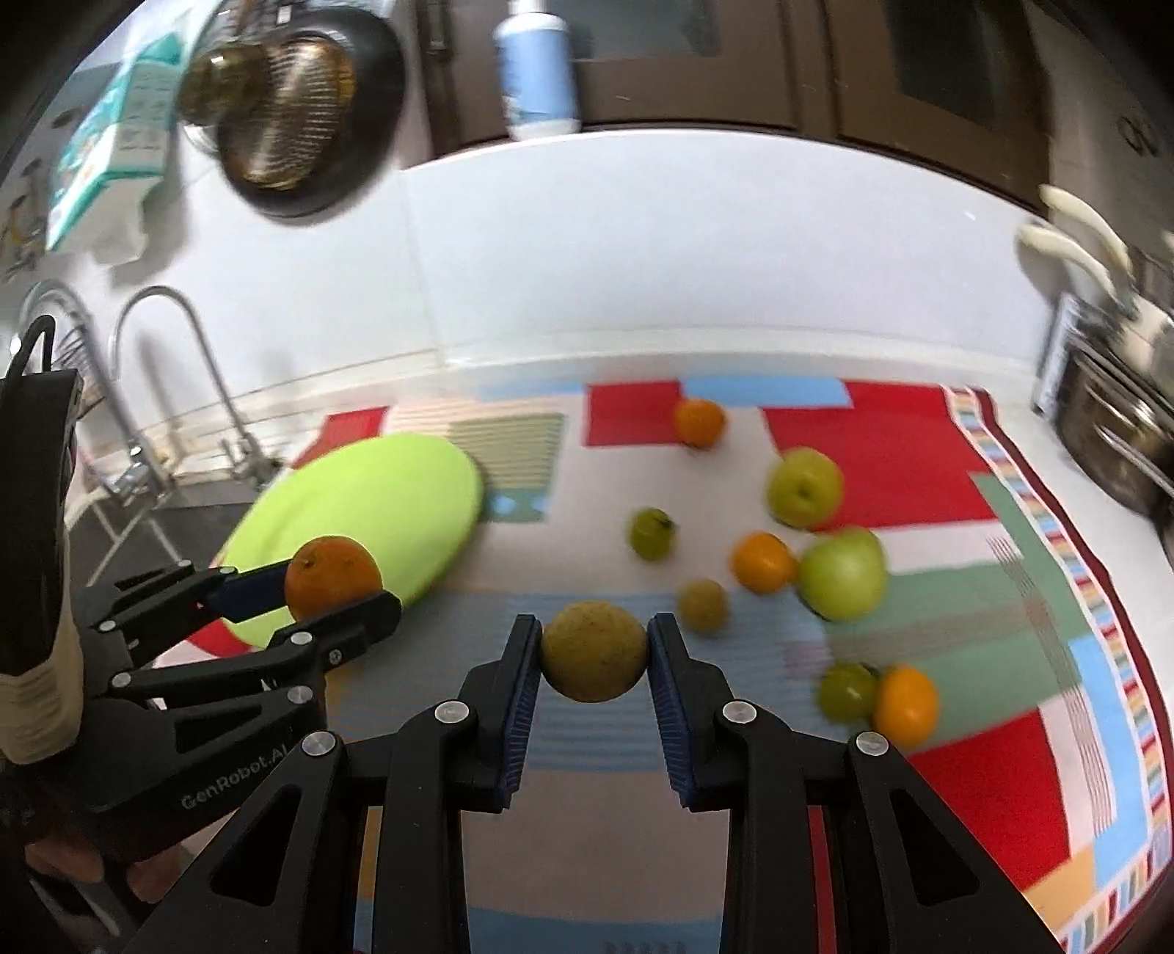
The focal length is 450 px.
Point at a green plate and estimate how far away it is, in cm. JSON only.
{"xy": [405, 494], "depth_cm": 32.7}
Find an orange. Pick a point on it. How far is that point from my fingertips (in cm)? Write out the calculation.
Where the fingertips would meet: at (597, 628), depth ≈ 12.9 cm
Orange: at (764, 564), depth ≈ 22.5 cm
Forward = object depth − fingertip depth = 22.5 − 12.9 = 9.6 cm
Right of the fingertips ≈ 8.8 cm
Down from the fingertips ≈ -0.5 cm
Distance = √(forward² + right² + down²) = √(9.6² + 8.8² + (-0.5)²) = 13.0 cm
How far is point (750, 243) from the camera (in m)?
0.334
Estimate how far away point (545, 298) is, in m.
0.385
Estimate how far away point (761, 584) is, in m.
0.227
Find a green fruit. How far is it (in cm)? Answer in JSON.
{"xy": [805, 488], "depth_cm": 24.8}
